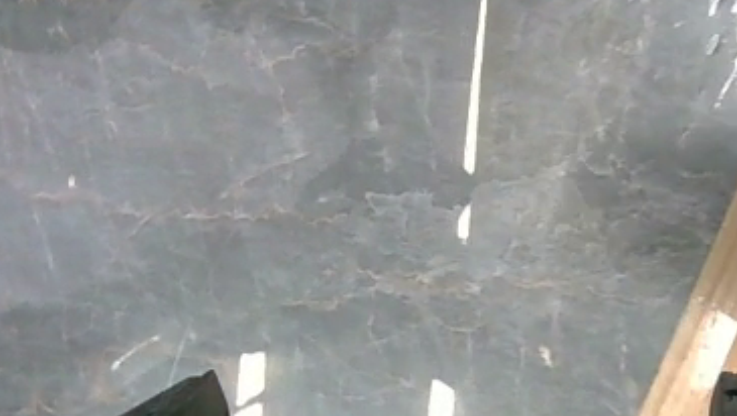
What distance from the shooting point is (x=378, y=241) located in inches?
8.93

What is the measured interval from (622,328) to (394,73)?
0.261 ft

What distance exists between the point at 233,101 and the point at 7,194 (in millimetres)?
118

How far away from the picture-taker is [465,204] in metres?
0.208

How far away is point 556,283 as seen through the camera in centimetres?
19.9

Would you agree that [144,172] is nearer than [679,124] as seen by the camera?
No

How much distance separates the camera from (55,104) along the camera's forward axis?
28.8 cm

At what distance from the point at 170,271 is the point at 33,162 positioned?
64 millimetres

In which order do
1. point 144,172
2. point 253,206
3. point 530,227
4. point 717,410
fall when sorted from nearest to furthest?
point 717,410, point 530,227, point 253,206, point 144,172

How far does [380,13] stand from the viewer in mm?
208

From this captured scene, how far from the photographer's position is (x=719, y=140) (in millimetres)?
168

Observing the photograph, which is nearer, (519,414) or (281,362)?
(519,414)

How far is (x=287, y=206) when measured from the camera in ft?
0.794

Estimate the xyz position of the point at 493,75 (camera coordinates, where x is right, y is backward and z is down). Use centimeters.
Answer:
(2.8, -19.5, -2.9)

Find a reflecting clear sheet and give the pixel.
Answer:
(291, 112)

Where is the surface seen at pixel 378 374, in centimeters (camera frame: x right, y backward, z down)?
(0.3, -24.0, 4.6)

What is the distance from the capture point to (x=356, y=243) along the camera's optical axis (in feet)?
0.758
